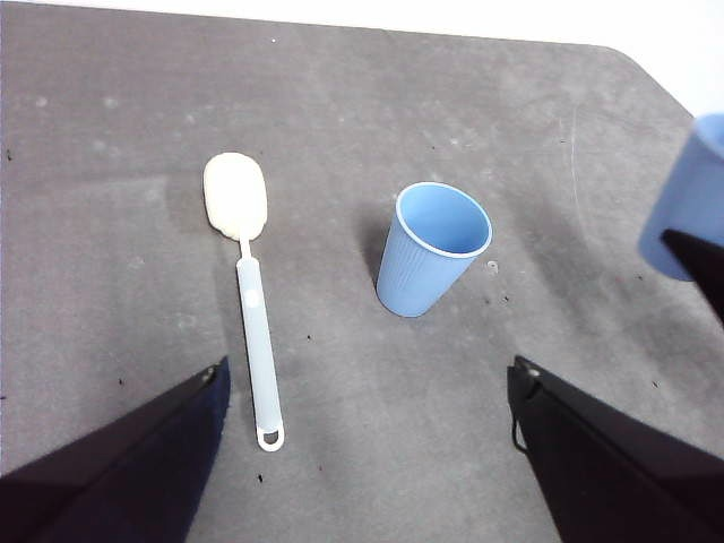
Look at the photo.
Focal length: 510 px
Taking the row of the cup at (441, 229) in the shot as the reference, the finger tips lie below it.
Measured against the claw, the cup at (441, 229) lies right.
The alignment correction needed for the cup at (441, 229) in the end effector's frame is 64 mm to the right and 54 mm down.
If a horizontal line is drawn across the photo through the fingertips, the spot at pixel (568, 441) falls below it.
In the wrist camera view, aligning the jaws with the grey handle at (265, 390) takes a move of 79 mm to the left and 148 mm down.
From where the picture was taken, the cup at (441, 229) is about 463 mm away.
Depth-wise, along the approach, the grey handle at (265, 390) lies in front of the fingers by 218 mm.
